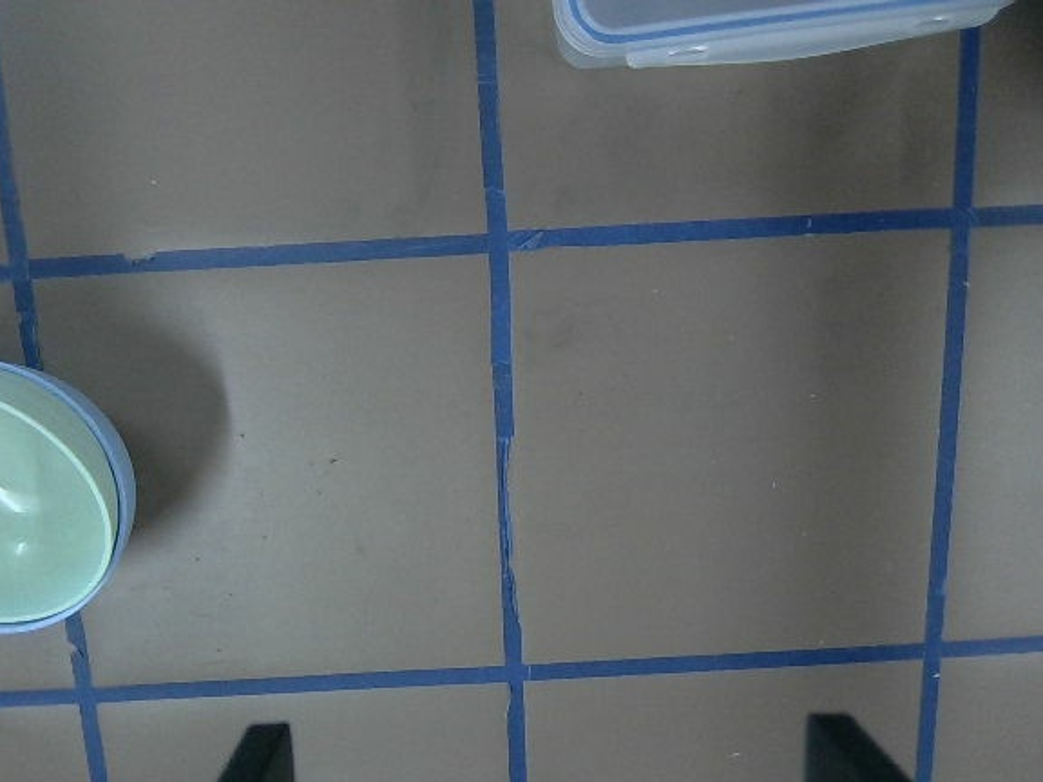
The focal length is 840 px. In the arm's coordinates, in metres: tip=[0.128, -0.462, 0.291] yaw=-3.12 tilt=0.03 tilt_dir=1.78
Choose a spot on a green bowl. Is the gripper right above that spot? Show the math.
Green bowl: pixel (9, 505)
Spot straight below the gripper: (502, 465)
Gap right in the picture ≈ -0.253 m
Gap up in the picture ≈ -0.011 m
Picture right, in the arm's axes = (cos(yaw), sin(yaw)) = (cos(-3.12), sin(-3.12)) = (-1.000, -0.022)
Picture up, in the arm's axes = (-sin(yaw), cos(yaw)) = (0.022, -1.000)
Move = gap right · picture right + gap up · picture up = -0.253 · (-1.000, -0.022) + (-0.011) · (0.022, -1.000) = (0.253, 0.017) m
Target = tip + move = (0.128, -0.462) + (0.253, 0.017) = (0.381, -0.445) m
Distance to move = √(0.253² + 0.017²) = 0.254 m
Lined up (within 0.02 m)? 0.254 ≥ 0.02, so no
